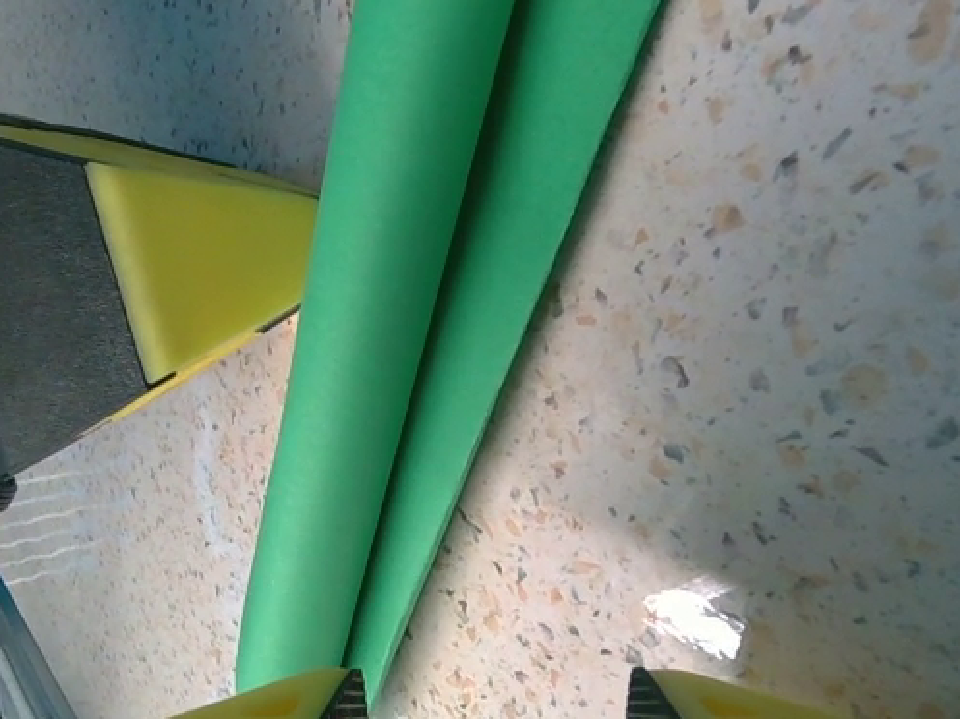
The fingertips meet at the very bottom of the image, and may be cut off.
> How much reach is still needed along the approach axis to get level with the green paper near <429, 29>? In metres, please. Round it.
0.03 metres
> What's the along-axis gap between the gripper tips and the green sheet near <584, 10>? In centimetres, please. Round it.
4 centimetres
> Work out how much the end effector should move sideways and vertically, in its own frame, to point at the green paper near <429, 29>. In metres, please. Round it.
left by 0.01 metres, up by 0.07 metres
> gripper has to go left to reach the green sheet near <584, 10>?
no
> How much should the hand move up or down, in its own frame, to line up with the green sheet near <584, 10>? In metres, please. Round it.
up by 0.08 metres
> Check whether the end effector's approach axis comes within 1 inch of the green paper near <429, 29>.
no
